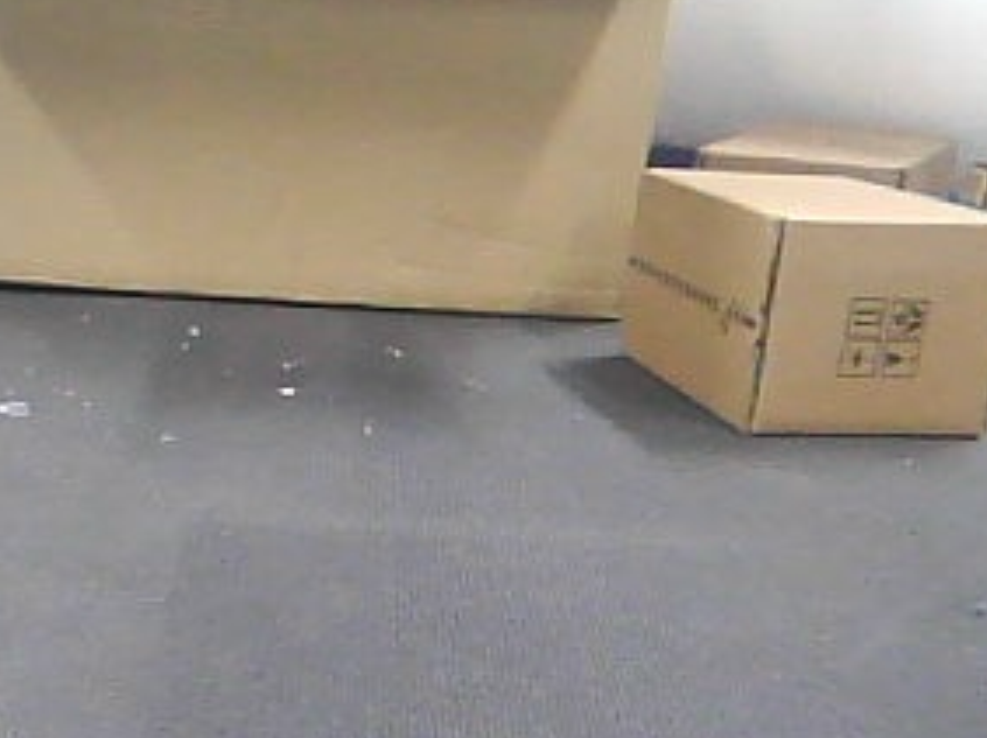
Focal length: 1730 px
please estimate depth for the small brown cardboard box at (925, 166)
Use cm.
Approx. 96.2 cm

